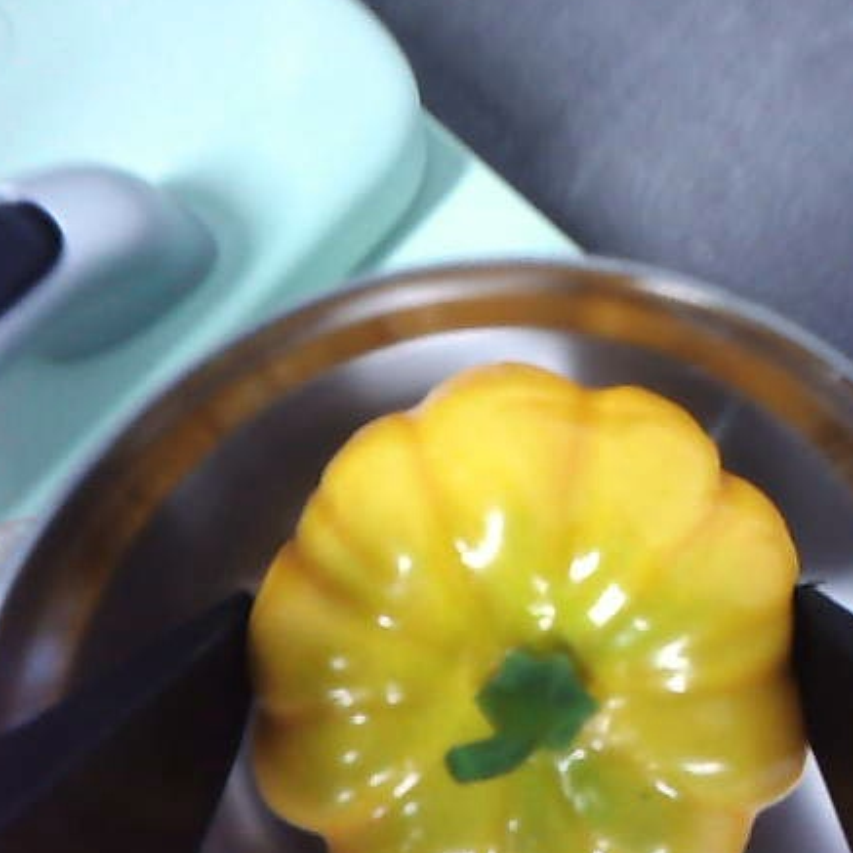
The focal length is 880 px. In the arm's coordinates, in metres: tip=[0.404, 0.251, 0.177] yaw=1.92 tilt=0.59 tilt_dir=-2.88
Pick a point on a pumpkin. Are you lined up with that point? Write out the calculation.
Pumpkin: pixel (537, 697)
Spot straight below the gripper: (528, 620)
Gap right in the picture ≈ 0.000 m
Gap up in the picture ≈ -0.009 m
Picture right, in the arm's axes = (cos(yaw), sin(yaw)) = (cos(1.92), sin(1.92)) = (-0.342, 0.940)
Picture up, in the arm's axes = (-sin(yaw), cos(yaw)) = (-0.940, -0.342)
Move = gap right × picture right + gap up × picture up = 0.000 × (-0.342, 0.940) + (-0.009) × (-0.940, -0.342) = (0.008, 0.003) m
Goal = tip + move = (0.404, 0.251) + (0.008, 0.003) = (0.412, 0.254) m
Distance to move = √(0.008² + 0.003²) = 0.009 m
Lined up (within 0.02 m)? 0.009 < 0.02, so yes
